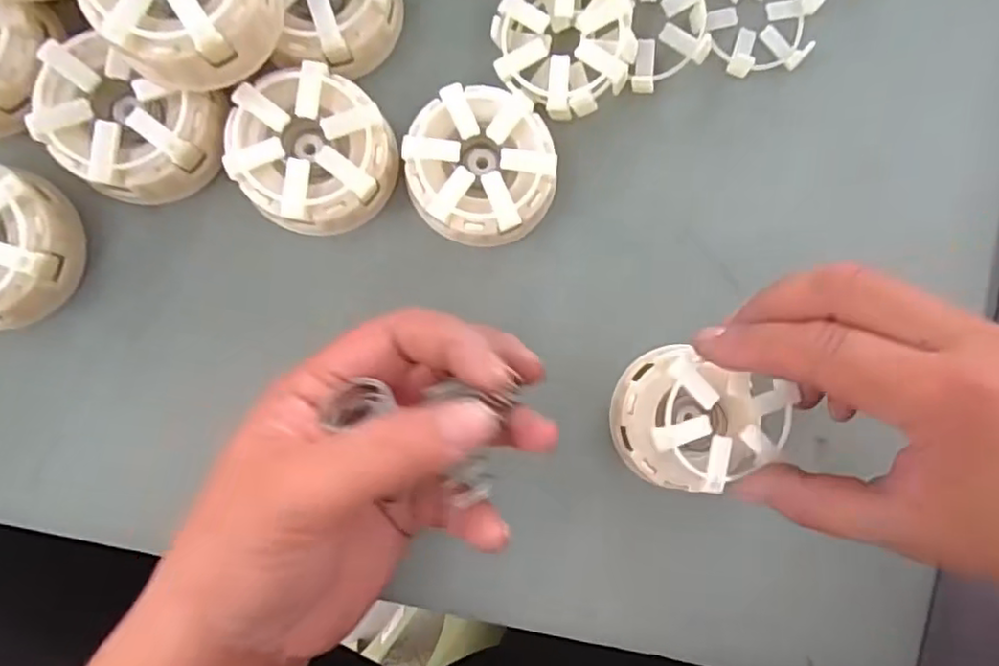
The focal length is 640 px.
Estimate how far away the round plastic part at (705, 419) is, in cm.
26.3
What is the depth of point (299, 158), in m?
0.245
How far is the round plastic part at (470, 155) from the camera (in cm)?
26.9
